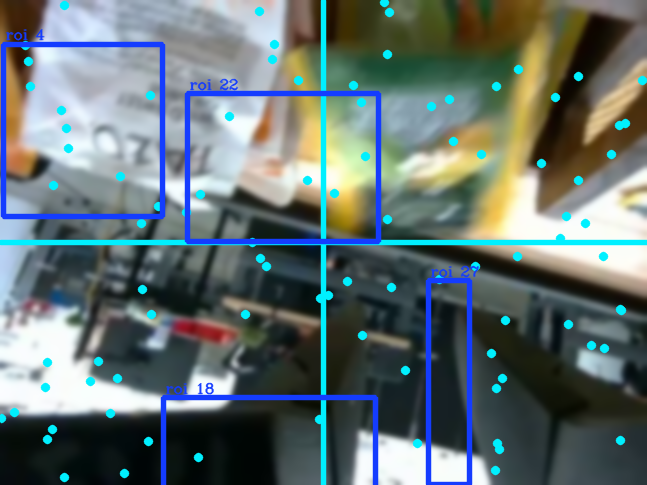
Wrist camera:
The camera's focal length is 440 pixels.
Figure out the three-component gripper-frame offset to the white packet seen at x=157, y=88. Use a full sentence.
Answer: In the tool frame, the white packet seen at x=157, y=88 is offset from the fingertips by 6.3 centimetres to the left, 5.6 centimetres up and 1.5 centimetres forward.
